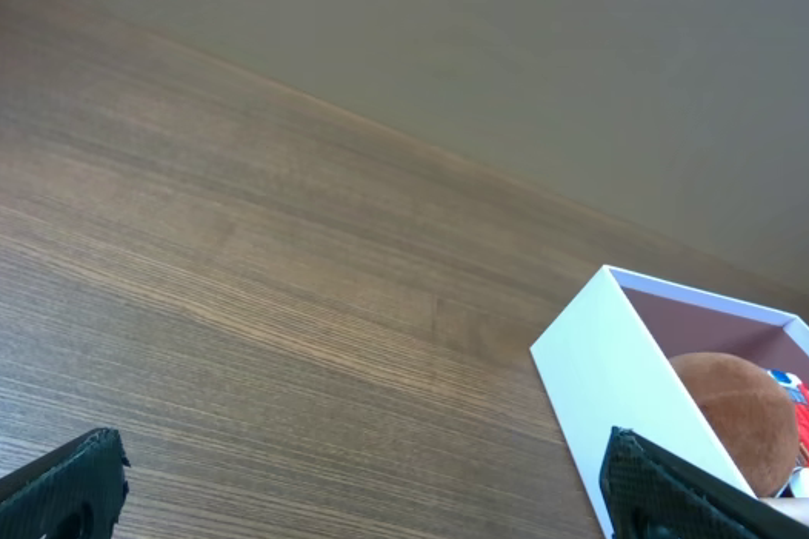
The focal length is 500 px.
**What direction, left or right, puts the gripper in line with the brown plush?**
right

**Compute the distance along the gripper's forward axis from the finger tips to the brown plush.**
16.3 cm

